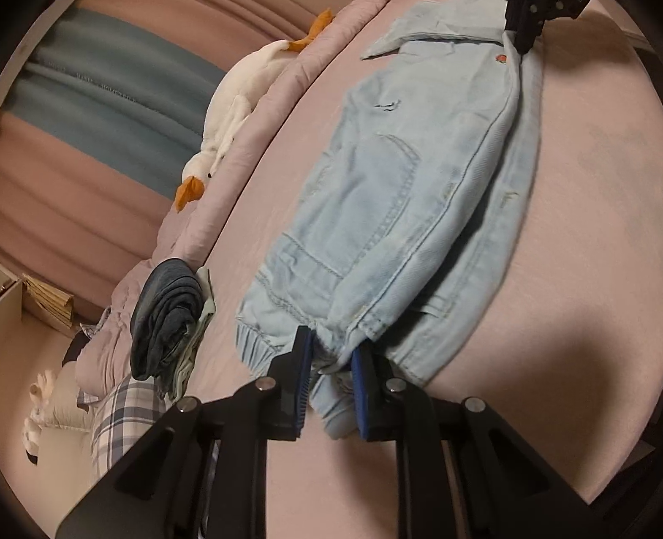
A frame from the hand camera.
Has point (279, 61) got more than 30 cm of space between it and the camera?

yes

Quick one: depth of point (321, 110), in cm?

around 36.6 cm

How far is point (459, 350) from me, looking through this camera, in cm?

around 10.8 cm

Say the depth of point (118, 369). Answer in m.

around 0.417 m

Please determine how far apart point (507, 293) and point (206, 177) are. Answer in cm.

around 78.2 cm

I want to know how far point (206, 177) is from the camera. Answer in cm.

around 67.0 cm

